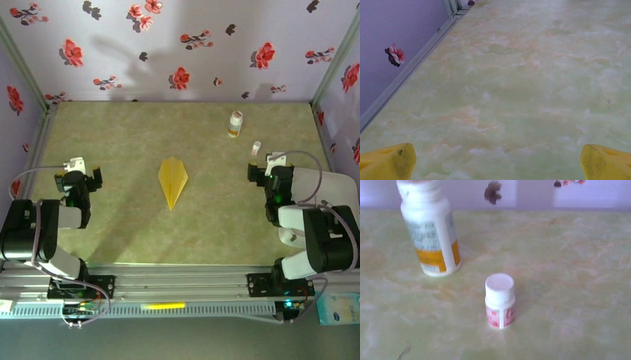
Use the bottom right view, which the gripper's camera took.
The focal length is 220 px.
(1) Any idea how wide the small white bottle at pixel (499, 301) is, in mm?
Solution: 28
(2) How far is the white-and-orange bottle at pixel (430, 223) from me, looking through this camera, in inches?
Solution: 9.0
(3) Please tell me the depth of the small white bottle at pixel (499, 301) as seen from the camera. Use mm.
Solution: 203
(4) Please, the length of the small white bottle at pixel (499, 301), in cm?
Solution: 5.5
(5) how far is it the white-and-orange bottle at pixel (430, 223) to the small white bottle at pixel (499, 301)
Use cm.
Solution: 11.2
